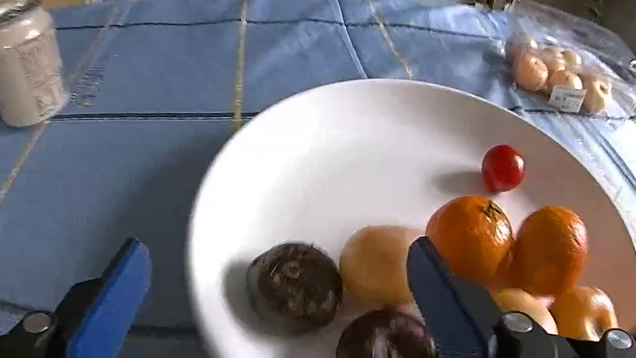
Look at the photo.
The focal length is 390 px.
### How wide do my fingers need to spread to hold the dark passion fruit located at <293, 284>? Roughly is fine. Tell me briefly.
roughly 4 cm

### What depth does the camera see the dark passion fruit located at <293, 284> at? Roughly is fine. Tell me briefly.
Estimated at 15 cm.

